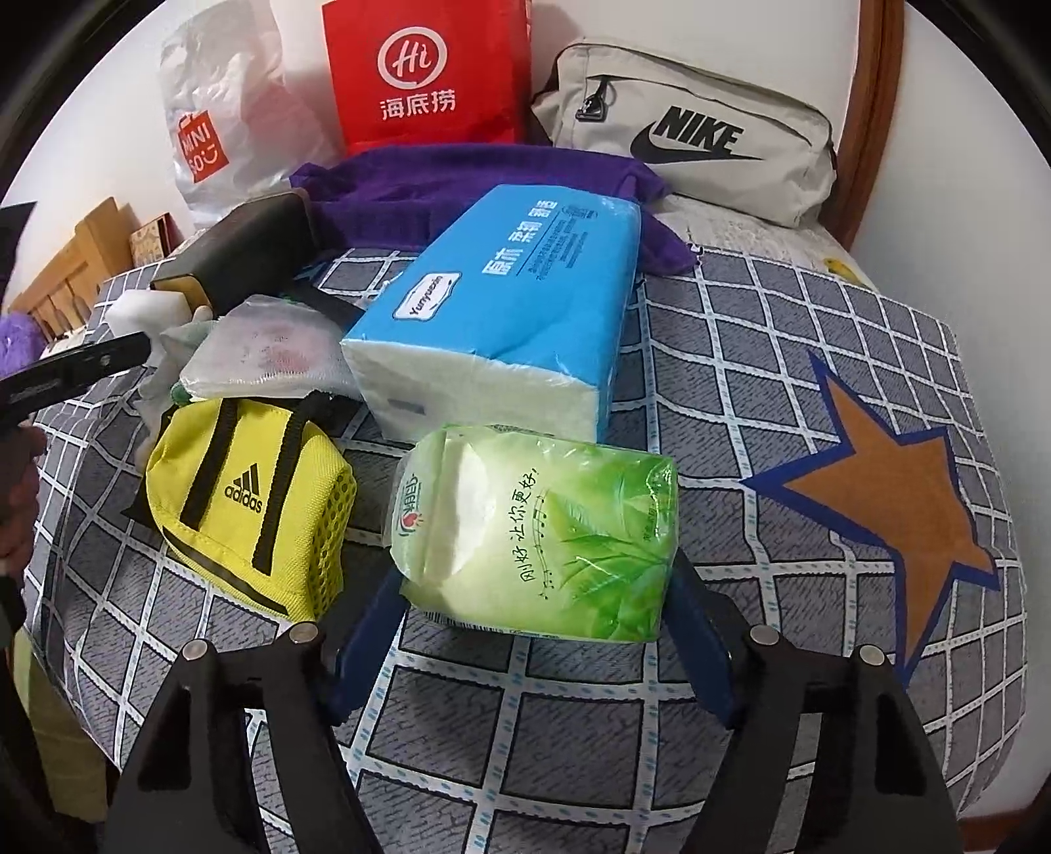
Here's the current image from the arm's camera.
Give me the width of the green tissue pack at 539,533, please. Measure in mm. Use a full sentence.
The physical width of the green tissue pack at 539,533 comes out to 52 mm.
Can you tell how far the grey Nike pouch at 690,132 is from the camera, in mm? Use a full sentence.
The depth of the grey Nike pouch at 690,132 is 297 mm.
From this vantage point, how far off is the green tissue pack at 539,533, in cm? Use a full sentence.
Along the camera's viewing axis, the green tissue pack at 539,533 is 9.7 cm out.
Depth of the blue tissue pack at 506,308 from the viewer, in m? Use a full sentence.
Along the camera's viewing axis, the blue tissue pack at 506,308 is 0.122 m out.
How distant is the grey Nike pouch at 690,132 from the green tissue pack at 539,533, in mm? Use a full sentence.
As the crow flies, the green tissue pack at 539,533 to the grey Nike pouch at 690,132 is 427 mm.
